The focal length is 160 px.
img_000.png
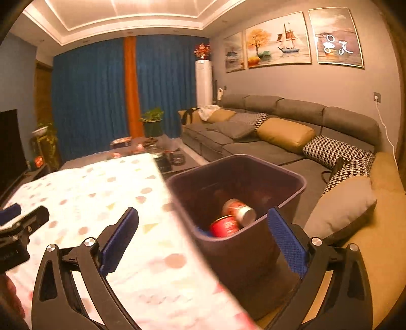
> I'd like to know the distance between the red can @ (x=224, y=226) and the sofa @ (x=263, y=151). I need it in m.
About 1.10 metres.
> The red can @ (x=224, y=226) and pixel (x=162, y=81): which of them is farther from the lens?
Pixel (x=162, y=81).
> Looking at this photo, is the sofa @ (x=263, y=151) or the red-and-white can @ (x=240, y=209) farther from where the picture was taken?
The sofa.
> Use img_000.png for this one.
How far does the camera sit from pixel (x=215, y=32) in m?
About 2.49 metres.
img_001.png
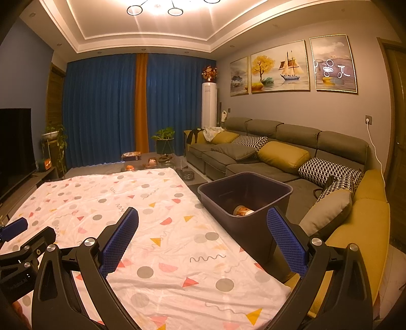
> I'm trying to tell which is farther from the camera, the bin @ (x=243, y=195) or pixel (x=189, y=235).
The bin @ (x=243, y=195).
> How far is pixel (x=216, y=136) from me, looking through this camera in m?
About 2.73 metres.
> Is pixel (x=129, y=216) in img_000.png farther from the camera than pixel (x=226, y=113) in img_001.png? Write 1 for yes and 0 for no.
0
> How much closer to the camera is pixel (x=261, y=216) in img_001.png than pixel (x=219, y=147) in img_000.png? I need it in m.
1.29 metres.
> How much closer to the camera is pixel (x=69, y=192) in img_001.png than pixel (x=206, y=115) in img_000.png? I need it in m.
2.10 metres.
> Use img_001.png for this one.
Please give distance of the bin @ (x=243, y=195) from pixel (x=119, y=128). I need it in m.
About 3.09 metres.
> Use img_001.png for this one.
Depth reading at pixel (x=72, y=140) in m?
About 2.43 metres.
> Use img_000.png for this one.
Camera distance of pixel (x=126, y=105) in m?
About 2.70 metres.
